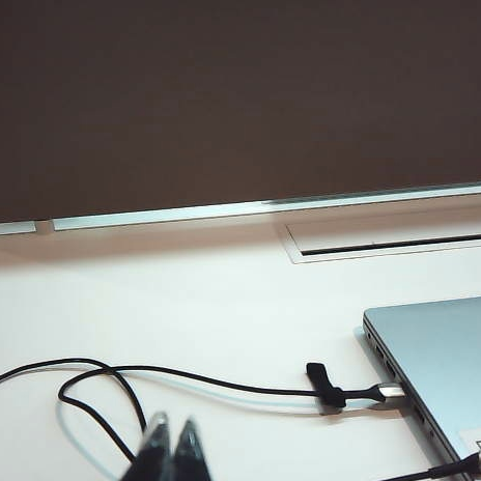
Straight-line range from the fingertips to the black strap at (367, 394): 10 in.
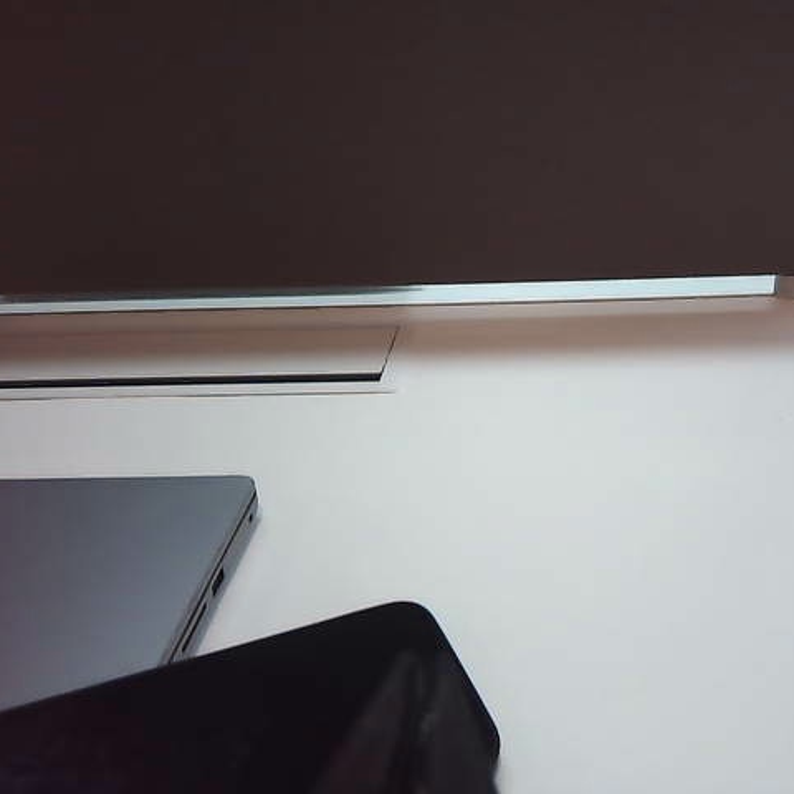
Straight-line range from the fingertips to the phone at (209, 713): 8 in.
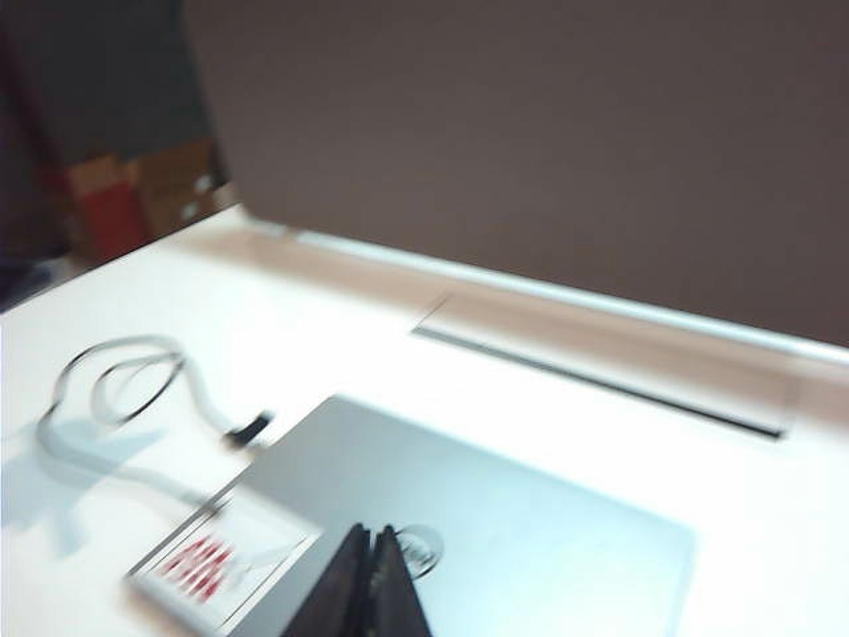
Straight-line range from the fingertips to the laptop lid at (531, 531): 14 in.
